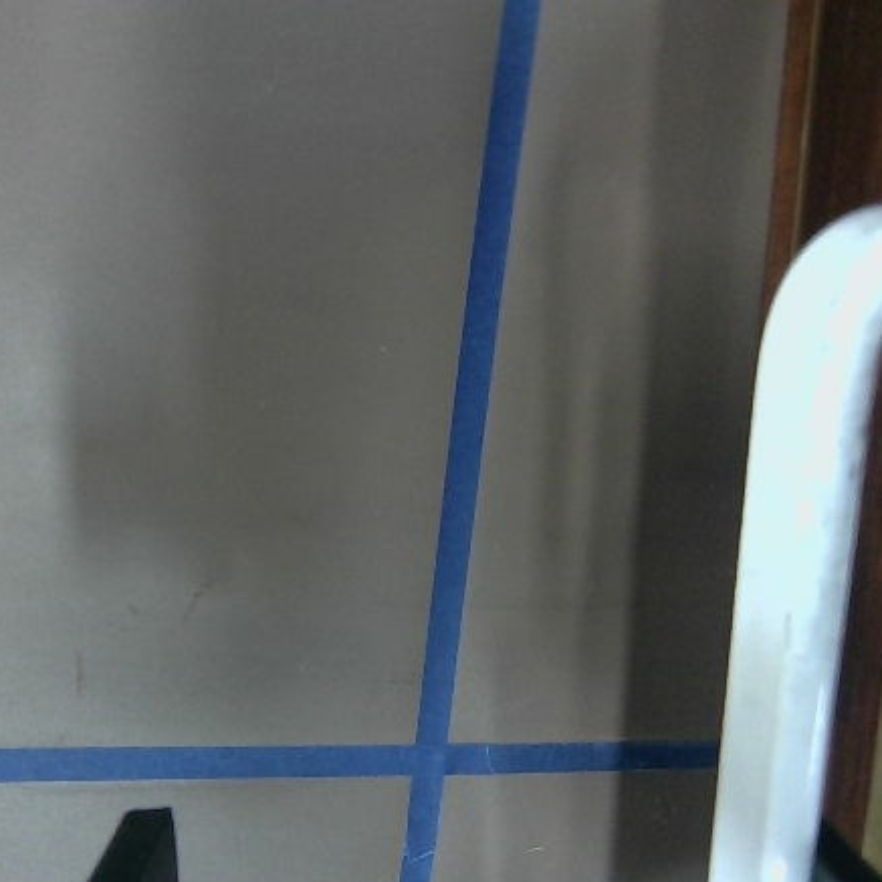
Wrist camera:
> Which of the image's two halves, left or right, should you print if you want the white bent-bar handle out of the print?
Left.
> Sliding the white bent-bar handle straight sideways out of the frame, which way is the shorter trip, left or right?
Right.
